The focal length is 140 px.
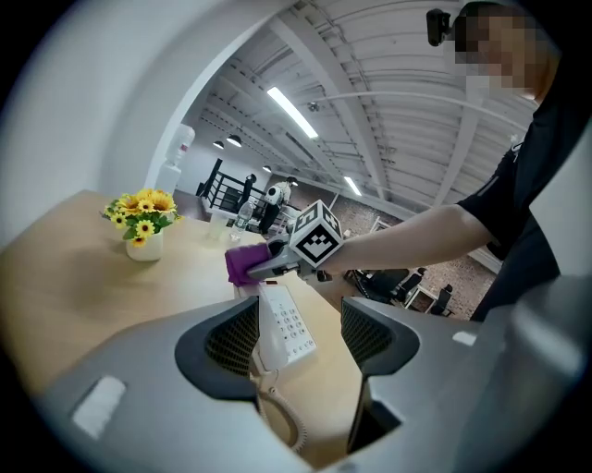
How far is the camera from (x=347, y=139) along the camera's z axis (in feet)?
8.980

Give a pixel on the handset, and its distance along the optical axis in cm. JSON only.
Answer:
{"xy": [269, 324], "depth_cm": 25.4}

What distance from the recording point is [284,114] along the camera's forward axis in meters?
2.632

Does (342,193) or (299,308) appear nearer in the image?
(299,308)

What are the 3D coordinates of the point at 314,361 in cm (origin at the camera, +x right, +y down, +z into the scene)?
(4.2, 30.8, 26.0)

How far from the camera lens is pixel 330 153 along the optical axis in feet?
12.349

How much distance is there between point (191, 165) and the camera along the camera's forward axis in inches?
159.60

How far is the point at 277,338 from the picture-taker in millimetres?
240

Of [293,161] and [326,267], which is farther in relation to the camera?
[293,161]

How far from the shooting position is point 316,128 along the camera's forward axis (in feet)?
9.531

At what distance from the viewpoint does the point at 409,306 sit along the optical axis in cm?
335.0

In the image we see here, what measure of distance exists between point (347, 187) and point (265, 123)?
3.512 m

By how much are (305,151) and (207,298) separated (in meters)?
4.981

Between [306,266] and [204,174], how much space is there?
5.926 metres

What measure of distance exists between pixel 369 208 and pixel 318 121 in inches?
128.13

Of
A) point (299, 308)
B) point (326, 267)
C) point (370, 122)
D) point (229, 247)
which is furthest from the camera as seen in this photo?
point (370, 122)

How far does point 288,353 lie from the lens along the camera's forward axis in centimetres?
23.3

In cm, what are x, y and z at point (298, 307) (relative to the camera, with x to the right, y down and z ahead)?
(0.3, 25.4, 44.0)
